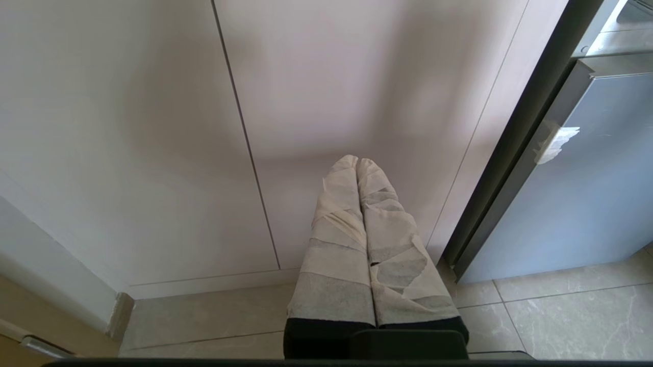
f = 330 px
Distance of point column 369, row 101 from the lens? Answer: 58.9 cm.
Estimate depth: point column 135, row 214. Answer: 73.3 cm.
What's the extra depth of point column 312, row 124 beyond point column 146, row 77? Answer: 11.5 cm.
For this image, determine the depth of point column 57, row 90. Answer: 49.3 cm.
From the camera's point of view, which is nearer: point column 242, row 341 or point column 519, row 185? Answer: Point column 519, row 185.
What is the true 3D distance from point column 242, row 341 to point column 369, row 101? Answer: 81.9 cm.
